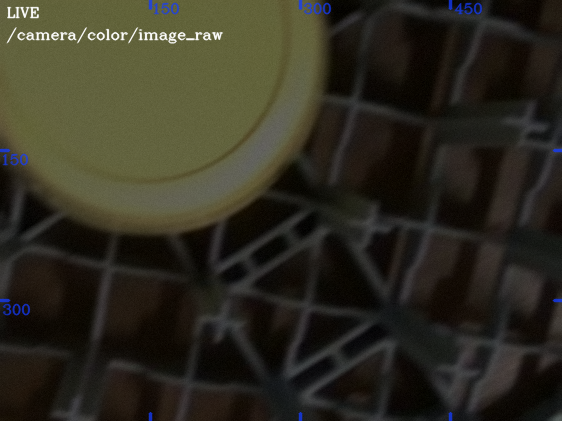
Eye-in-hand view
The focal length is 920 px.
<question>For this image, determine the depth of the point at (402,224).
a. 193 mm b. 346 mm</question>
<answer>b. 346 mm</answer>
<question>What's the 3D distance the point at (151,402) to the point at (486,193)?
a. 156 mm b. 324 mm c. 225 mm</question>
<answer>a. 156 mm</answer>
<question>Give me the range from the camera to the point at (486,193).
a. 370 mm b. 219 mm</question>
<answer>a. 370 mm</answer>
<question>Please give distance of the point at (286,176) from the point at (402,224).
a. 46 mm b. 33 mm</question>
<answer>a. 46 mm</answer>
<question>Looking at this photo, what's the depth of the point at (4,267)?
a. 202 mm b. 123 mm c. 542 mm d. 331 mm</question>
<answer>d. 331 mm</answer>
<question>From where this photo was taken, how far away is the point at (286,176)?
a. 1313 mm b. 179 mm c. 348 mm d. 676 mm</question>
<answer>c. 348 mm</answer>
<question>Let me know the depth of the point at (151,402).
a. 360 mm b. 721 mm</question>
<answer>a. 360 mm</answer>
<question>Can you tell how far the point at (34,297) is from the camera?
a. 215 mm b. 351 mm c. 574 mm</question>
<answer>b. 351 mm</answer>
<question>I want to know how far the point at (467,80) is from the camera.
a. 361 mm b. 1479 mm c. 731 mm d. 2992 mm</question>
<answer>a. 361 mm</answer>
